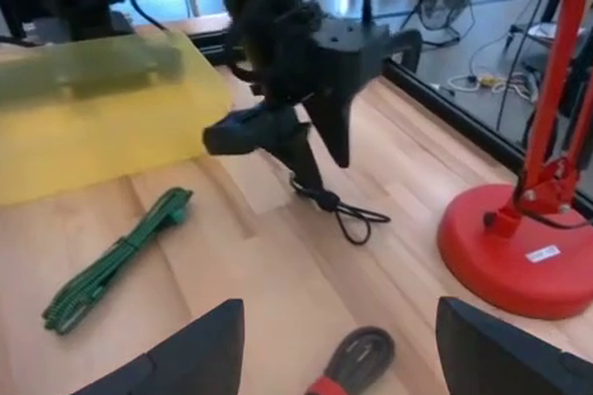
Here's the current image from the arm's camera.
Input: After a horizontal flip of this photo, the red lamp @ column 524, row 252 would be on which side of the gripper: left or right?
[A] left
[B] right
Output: [A] left
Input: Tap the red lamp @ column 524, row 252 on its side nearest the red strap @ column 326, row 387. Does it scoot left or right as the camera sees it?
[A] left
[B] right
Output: [B] right
